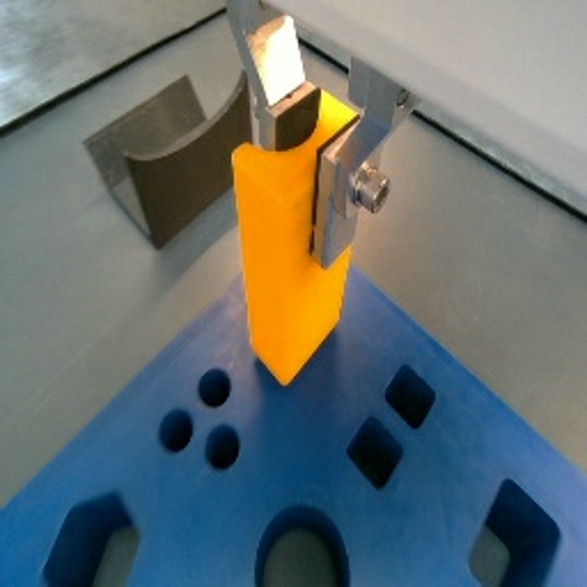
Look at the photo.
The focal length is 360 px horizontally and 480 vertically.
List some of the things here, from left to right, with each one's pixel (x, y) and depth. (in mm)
- gray metal bracket: [163, 161]; 281 mm
- blue board with holes: [409, 471]; 180 mm

